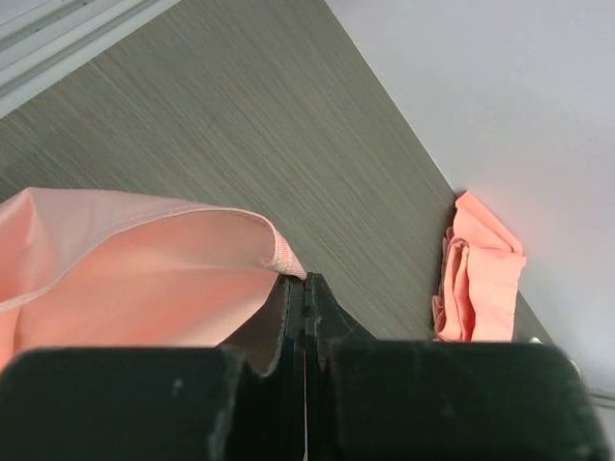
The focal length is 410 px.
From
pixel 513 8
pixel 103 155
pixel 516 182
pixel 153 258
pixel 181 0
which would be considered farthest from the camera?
pixel 516 182

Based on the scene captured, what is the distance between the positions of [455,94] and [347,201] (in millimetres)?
230

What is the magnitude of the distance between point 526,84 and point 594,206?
230 millimetres

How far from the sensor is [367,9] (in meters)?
0.565

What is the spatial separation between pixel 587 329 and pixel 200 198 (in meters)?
0.820

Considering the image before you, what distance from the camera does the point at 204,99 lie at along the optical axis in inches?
17.48

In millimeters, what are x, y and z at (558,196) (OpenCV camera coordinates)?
(395, -53, 630)

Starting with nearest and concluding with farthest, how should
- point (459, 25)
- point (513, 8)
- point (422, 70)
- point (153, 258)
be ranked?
point (153, 258), point (513, 8), point (459, 25), point (422, 70)

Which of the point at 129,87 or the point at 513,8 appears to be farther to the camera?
the point at 513,8

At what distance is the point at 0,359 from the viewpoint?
270 mm

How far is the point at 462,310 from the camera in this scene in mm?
628

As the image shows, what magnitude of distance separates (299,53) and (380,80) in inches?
6.21

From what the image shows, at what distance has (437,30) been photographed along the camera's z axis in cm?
53.9

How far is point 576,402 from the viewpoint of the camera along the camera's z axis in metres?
0.031

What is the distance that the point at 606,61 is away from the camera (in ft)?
1.534

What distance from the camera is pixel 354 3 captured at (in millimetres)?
567

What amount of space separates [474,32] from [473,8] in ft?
0.096

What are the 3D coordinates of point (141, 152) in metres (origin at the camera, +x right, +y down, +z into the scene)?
(-0.162, -0.076, 0.395)

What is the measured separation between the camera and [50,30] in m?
0.368

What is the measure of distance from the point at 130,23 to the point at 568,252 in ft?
2.430

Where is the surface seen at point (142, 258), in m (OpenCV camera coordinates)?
(-0.094, 0.016, 0.230)

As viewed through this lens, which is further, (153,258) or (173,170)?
(173,170)
